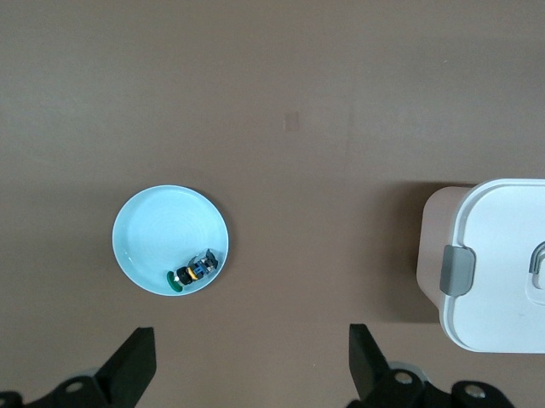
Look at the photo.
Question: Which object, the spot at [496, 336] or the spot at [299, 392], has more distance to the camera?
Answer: spot at [299, 392]

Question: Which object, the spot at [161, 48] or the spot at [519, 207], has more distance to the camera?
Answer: spot at [161, 48]

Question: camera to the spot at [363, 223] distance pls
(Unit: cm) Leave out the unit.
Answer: 55.5

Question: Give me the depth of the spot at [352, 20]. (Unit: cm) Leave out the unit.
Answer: 50.1

